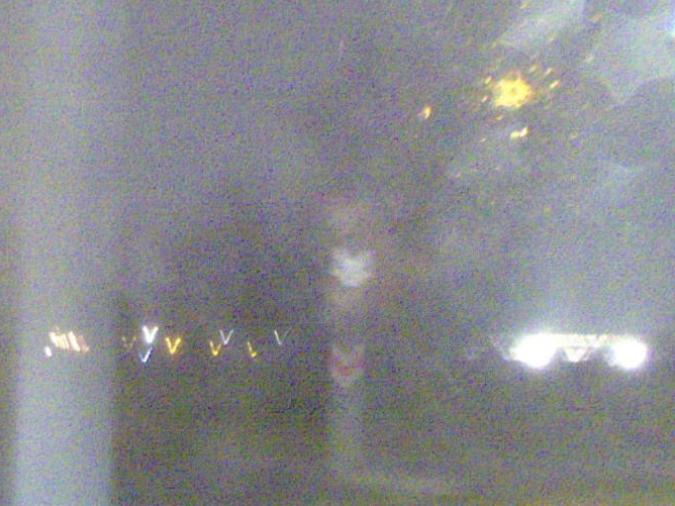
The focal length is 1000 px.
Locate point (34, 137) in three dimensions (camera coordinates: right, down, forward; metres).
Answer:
(-1.22, -0.47, 4.01)

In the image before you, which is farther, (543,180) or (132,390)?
(132,390)

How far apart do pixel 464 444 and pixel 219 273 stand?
1084 inches

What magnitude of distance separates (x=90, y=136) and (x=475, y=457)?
12623 millimetres

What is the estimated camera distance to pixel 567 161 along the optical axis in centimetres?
2027

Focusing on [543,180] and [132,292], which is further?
[132,292]

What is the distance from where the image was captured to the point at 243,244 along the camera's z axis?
4938 cm

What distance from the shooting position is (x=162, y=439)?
1693cm

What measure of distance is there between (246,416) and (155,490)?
905 centimetres

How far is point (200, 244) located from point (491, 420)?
27.6 metres

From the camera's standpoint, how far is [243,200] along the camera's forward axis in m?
48.9

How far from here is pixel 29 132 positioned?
398cm

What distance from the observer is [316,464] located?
14104mm

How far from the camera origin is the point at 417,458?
15586 mm

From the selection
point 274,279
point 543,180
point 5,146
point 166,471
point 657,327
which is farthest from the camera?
point 657,327

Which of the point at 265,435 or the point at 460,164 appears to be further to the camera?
the point at 460,164

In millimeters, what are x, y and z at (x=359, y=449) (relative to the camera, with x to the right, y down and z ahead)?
(335, 2990, 16196)

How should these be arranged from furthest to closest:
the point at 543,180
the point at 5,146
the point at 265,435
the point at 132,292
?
the point at 132,292 > the point at 543,180 > the point at 265,435 > the point at 5,146

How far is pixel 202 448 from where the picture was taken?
15.4 m

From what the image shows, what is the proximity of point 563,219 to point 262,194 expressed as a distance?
28.1 meters

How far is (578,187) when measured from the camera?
20.7m

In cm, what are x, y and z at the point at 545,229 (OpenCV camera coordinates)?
(371, -36, 2033)

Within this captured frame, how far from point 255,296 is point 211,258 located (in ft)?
10.6
